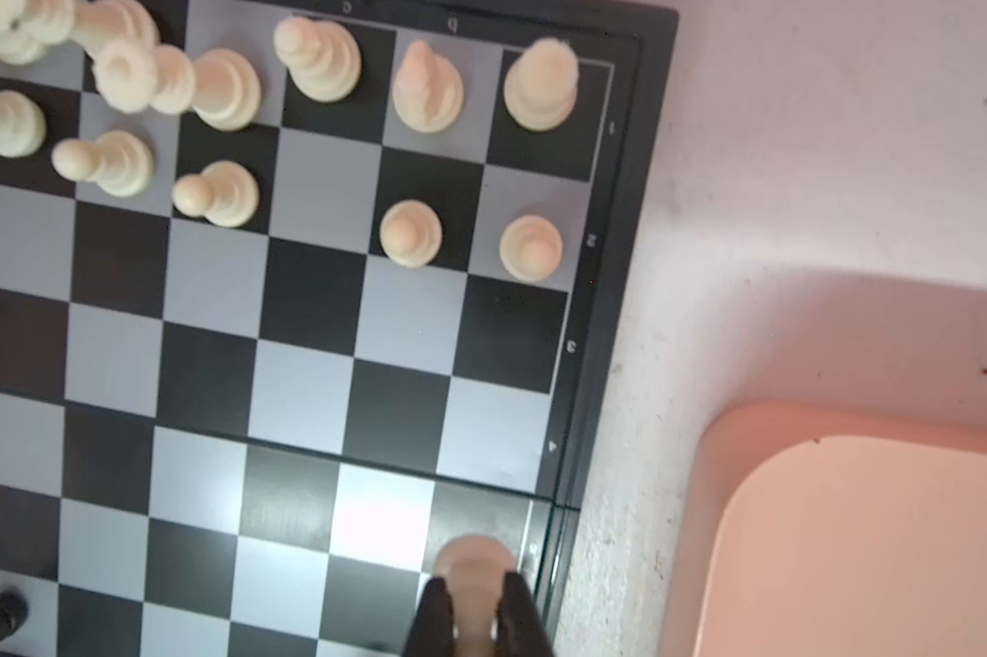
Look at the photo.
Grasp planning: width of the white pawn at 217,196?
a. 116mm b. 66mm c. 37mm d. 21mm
d
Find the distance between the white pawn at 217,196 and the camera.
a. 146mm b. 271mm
a
